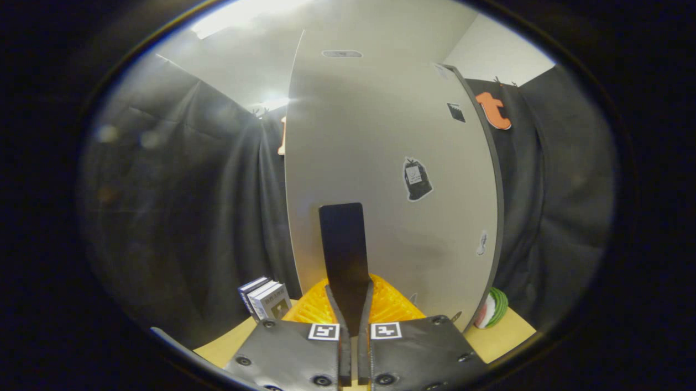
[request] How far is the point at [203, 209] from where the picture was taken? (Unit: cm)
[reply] 53.8 centimeters
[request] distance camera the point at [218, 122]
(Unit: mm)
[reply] 573 millimeters
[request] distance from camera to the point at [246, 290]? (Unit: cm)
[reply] 44.0 centimeters
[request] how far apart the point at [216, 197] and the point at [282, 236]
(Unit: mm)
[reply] 398 millimeters
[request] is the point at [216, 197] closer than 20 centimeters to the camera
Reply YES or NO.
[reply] NO
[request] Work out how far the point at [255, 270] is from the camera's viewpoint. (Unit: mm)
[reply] 755 millimeters
